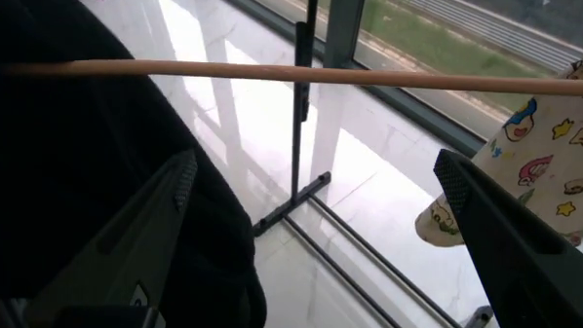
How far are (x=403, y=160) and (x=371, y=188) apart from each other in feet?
0.797

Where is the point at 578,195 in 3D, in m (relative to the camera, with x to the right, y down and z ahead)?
(0.390, 0.043, 0.425)

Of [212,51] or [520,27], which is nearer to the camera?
[520,27]

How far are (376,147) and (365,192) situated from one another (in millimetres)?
281

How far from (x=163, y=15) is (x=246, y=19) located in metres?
0.643

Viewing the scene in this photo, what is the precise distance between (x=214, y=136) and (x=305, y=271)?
81.4 cm

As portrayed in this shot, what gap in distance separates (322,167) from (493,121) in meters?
0.783

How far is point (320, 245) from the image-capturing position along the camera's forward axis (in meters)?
1.239

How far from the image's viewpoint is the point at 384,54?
1663 millimetres

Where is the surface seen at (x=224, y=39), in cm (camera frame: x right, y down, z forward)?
(-45.9, -86.4, 217.6)

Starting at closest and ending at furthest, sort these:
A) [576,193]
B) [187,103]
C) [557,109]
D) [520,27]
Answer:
[557,109], [576,193], [520,27], [187,103]

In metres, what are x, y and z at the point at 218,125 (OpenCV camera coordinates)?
(-0.378, -0.206, 1.653)

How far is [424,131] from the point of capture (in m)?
1.627

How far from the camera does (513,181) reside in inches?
15.18

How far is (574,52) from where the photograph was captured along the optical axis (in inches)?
41.88

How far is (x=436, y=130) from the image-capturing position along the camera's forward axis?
1.592 m

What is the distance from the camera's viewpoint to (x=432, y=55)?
146.0 cm

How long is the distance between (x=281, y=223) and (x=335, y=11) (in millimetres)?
1064

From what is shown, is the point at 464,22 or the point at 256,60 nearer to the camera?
the point at 464,22

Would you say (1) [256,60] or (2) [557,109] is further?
(1) [256,60]

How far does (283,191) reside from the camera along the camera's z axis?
140.5 centimetres

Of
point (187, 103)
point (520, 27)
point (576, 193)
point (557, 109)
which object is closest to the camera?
point (557, 109)

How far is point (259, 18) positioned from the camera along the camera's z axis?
223.4cm
